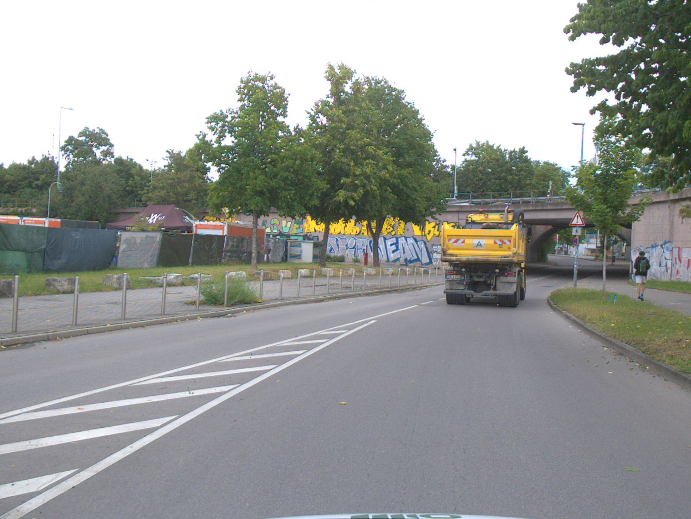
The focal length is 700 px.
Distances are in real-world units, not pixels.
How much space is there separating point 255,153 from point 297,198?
10.5 feet

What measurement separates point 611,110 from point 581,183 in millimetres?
14256

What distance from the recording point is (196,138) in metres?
34.8

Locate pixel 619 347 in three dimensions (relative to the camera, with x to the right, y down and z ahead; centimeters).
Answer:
(481, 147, 1209)

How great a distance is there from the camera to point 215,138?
36004mm

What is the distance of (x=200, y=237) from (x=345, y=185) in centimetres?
892

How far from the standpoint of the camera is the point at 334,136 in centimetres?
4191

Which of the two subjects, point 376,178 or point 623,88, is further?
point 376,178

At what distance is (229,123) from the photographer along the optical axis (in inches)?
1442

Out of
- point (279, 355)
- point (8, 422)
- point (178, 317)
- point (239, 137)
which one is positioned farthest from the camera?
point (239, 137)

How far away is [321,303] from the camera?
75.2ft

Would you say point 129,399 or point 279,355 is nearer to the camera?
point 129,399

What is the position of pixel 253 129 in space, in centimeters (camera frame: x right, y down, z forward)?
(-451, -607, 3426)

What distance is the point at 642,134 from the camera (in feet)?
38.2

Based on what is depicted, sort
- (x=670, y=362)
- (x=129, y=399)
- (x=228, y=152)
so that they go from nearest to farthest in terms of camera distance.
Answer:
(x=129, y=399)
(x=670, y=362)
(x=228, y=152)

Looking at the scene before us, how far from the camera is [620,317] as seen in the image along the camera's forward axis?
54.2 feet

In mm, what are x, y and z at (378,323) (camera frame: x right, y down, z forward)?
(790, 1453, 16557)

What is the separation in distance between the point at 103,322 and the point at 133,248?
68.8ft

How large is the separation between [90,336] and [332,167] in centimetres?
3024

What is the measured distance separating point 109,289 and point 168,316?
27.3ft

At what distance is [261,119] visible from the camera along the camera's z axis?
3645 centimetres

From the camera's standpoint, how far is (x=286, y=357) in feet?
35.4

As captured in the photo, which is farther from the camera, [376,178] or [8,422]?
[376,178]
